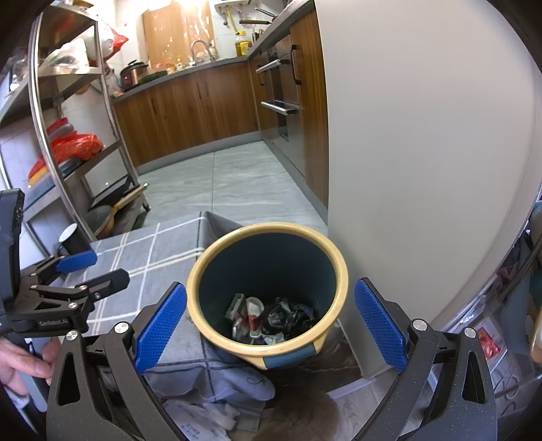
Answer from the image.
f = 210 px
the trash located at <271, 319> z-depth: 405 mm
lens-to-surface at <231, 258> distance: 405 mm
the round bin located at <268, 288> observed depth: 479 mm
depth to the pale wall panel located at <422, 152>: 145 mm
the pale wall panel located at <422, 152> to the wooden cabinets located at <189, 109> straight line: 1755 mm
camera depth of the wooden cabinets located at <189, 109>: 1431 mm
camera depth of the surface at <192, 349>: 256 mm
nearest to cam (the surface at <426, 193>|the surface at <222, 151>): the surface at <426, 193>
